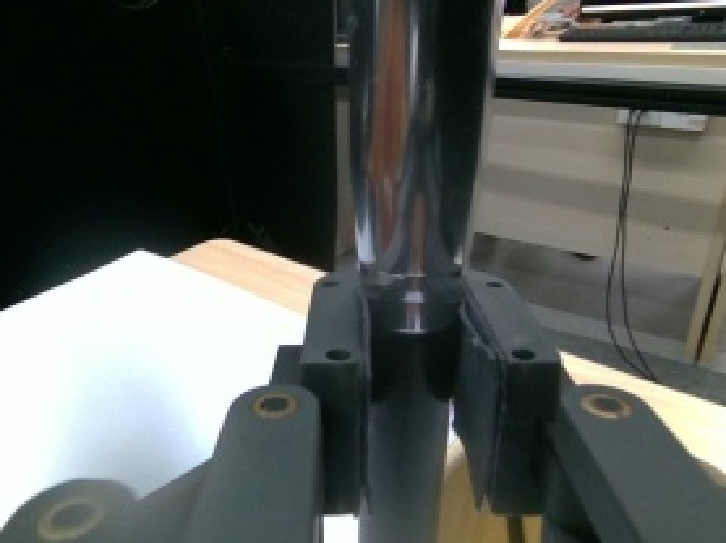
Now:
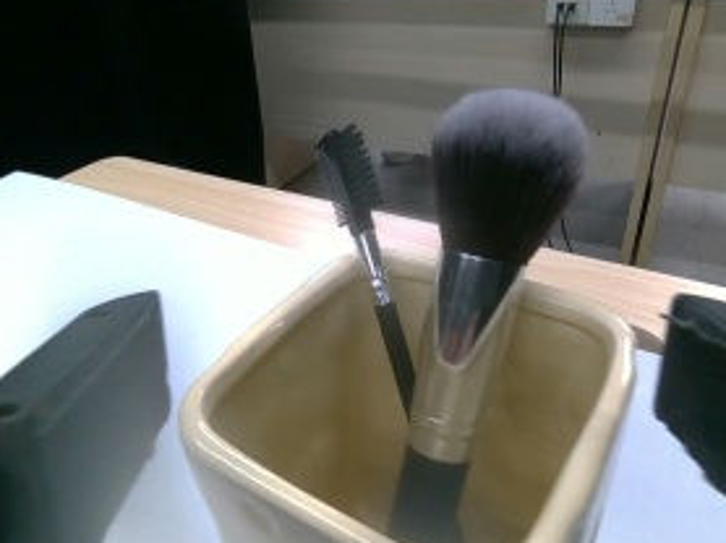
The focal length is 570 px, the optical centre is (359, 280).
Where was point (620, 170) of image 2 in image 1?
[687, 266]
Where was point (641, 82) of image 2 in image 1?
[712, 183]
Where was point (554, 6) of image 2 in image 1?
[628, 108]
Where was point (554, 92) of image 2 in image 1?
[624, 187]
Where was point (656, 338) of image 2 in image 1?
[722, 477]
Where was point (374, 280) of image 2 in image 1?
hidden
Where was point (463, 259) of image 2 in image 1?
moved
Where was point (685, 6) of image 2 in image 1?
out of view
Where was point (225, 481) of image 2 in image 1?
out of view
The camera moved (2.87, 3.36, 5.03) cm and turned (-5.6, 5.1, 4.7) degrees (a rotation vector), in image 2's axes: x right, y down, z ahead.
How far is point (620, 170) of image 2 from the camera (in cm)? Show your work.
In image 1: (687, 266)
Lens distortion: small
Without the rotation = (687, 266) rotated by (5.6, -5.1, -4.7) degrees = (621, 188)
Parallax in y = 188 - 170 = 18 px
Pixels from centre = 188 - 280 = -92 px
Depth = (focal length * move down - pixels from centre * move ahead) / parallax = (570 * 3.36 - (-92) * 5.03) / 18 = (1915.2 - (-462.76)) / 18 = 2377.96 / 18 = 132.1 cm
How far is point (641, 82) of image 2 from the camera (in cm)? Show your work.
In image 1: (712, 183)
Lens distortion: small
Without the rotation = (712, 183) rotated by (5.6, -5.1, -4.7) degrees = (642, 105)
Parallax in y = 105 - 82 = 23 px
Pixels from centre = 105 - 280 = -175 px
Depth = (focal length * move down - pixels from centre * move ahead) / parallax = (570 * 3.36 - (-175) * 5.03) / 23 = (1915.2 - (-880.25)) / 23 = 2795.45 / 23 = 121.5 cm
